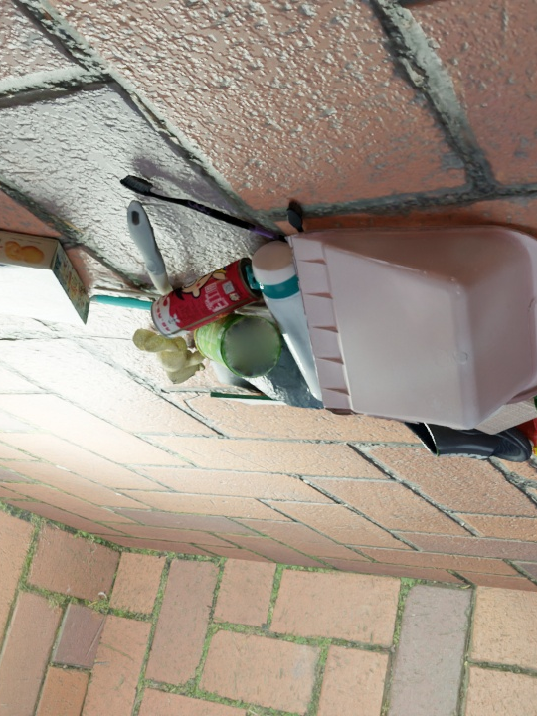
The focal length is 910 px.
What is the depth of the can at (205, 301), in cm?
107.0
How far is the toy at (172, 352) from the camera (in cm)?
132.2
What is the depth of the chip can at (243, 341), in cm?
111.4
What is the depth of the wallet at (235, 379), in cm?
138.0
